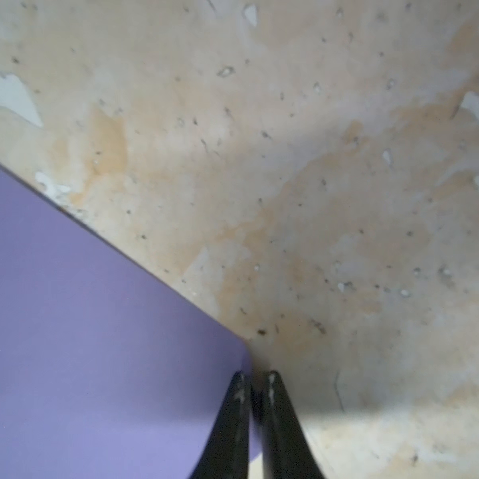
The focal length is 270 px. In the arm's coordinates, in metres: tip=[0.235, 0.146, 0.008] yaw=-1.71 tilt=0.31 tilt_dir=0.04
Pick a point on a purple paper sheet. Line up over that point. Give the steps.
Purple paper sheet: pixel (37, 363)
Going straight down, the gripper lands at: (249, 386)
Error right in the image ~ -0.077 m
Error up in the image ~ 0.005 m
Image right, in the arm's axes = (cos(yaw), sin(yaw)) = (cos(-1.71), sin(-1.71)) = (-0.139, -0.990)
Image up, in the arm's axes = (-sin(yaw), cos(yaw)) = (0.990, -0.139)
Move = error right * image right + error up * image up = -0.077 * (-0.139, -0.990) + 0.005 * (0.990, -0.139) = (0.016, 0.076) m
Goal = tip + move = (0.235, 0.146) + (0.016, 0.076) = (0.251, 0.222) m
Length of the move = sqrt(0.016**2 + 0.076**2) = 0.078 m
Lined up already (within 0.02 m)? 0.078 >= 0.02, so no
